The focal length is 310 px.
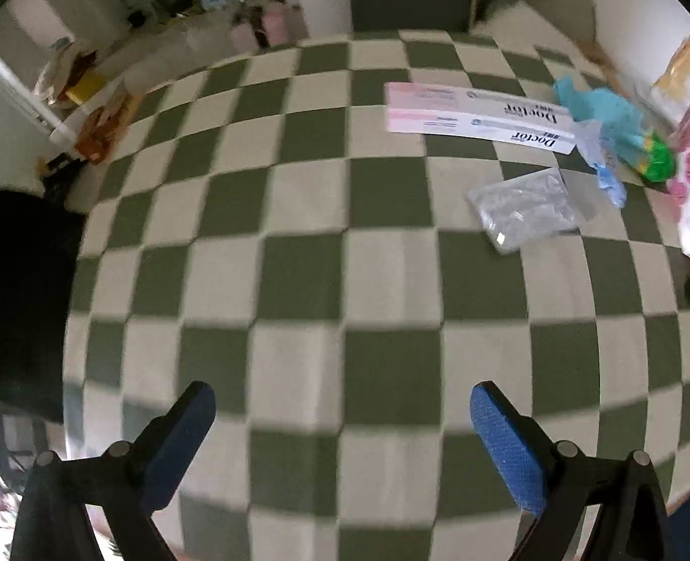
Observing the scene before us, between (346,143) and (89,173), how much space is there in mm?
2158

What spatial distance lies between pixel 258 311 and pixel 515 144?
0.310 m

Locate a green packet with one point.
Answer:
[659, 160]

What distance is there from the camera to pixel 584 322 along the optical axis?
20.8cm

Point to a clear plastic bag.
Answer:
[526, 210]

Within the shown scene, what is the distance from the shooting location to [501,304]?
0.223 meters

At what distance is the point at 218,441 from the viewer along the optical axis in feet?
0.695

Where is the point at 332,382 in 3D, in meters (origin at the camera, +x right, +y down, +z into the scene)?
(-0.009, 0.076, 0.220)

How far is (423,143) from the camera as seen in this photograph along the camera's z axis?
28.3 centimetres

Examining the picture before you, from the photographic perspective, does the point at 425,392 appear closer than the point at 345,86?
Yes

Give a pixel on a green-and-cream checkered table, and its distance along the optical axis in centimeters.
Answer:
(339, 304), 23.9 centimeters

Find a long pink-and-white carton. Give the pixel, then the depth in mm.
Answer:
[480,117], 263 mm

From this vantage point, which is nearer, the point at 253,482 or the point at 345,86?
the point at 253,482

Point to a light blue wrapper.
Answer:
[601, 112]

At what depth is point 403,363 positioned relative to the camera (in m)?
0.219

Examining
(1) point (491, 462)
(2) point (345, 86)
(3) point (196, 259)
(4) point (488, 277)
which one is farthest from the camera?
(2) point (345, 86)

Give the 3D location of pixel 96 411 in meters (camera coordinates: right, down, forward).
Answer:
(-0.270, 0.139, 0.231)

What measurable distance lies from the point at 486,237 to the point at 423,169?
8.7 centimetres

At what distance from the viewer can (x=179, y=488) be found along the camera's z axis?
199mm

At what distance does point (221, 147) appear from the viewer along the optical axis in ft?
1.039

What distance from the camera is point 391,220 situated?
0.846ft

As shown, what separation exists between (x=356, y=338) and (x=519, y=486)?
17.3 centimetres
